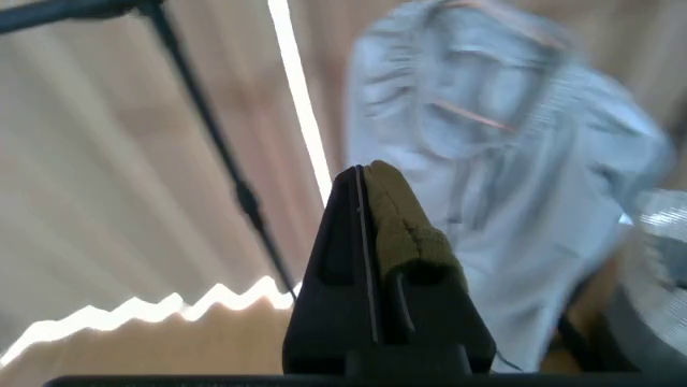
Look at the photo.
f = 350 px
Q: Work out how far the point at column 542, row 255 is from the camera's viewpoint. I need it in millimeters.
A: I'd say 436mm.
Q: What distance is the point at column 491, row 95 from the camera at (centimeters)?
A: Somewhere near 40.9cm.
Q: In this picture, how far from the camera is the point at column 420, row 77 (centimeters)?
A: 46.2cm.
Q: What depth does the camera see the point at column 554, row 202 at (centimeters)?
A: Somewhere near 38.2cm.
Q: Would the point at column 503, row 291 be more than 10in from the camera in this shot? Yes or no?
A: yes
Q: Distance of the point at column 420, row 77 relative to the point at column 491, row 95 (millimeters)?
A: 97mm or so.
